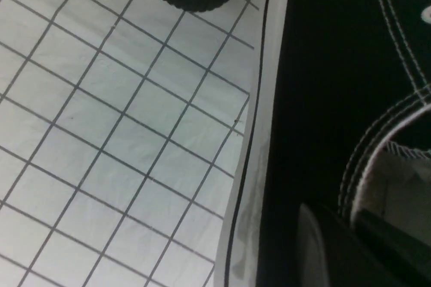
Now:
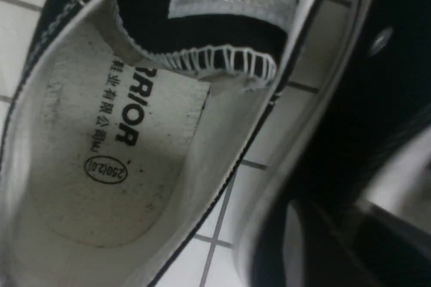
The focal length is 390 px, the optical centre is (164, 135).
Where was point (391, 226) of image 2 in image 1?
on the gripper
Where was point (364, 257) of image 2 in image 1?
on the gripper
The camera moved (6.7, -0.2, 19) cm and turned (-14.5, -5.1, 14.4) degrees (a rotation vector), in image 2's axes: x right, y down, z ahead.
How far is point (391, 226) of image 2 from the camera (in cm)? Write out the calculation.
Match in image 1: it moves with the camera, so can't triangulate
Depth by eye ≈ 9.9 cm
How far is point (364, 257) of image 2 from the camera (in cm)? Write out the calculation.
Match in image 1: it moves with the camera, so can't triangulate
Depth by eye ≈ 10.0 cm
